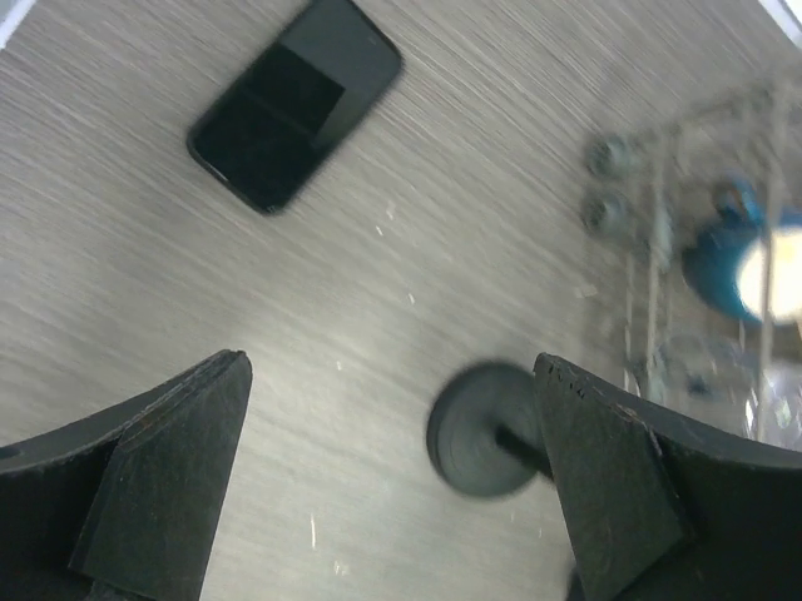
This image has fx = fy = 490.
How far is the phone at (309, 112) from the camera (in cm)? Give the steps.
Real span ≈ 7.3 cm
Edge pixels: (253, 62), (341, 140)
Apparent span = √((341 − 253)² + (140 − 62)²) = 118 px
Distance from the camera = focal length × real span ÷ apparent span = 490 × 7.3 ÷ 118 = 30.3 cm
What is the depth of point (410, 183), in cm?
36.3
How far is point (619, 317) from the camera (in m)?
0.435
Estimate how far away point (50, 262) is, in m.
0.294
